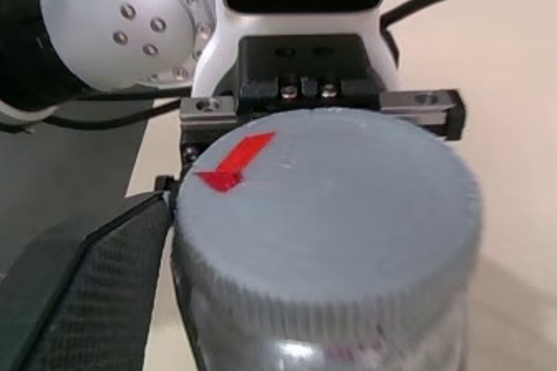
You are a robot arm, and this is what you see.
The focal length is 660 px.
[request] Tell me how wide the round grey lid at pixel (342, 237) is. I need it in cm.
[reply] 4.5
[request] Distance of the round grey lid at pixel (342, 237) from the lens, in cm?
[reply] 9.2
